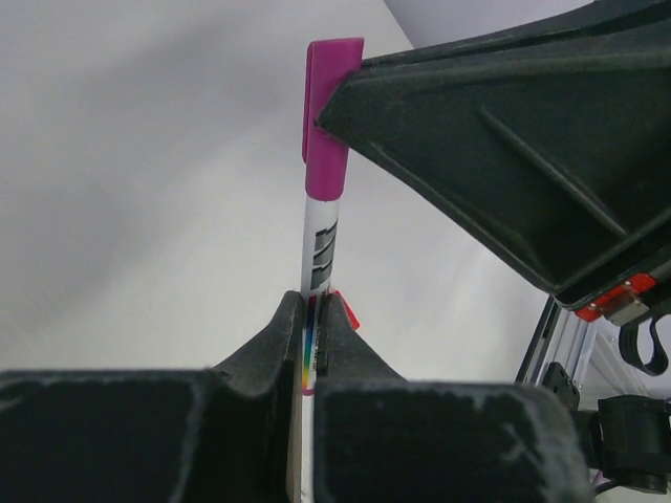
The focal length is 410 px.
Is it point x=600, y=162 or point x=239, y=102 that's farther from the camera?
Point x=239, y=102.
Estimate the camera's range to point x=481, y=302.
Roughly 511 millimetres from the viewpoint.
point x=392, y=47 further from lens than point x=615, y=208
yes
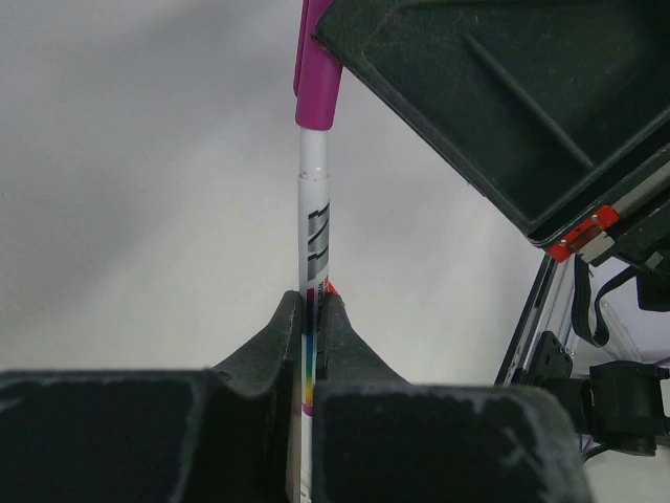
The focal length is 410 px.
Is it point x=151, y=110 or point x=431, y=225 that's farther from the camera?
Point x=431, y=225.
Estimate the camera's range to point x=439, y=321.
Roughly 452 millimetres from the viewpoint.
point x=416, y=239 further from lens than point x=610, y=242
yes
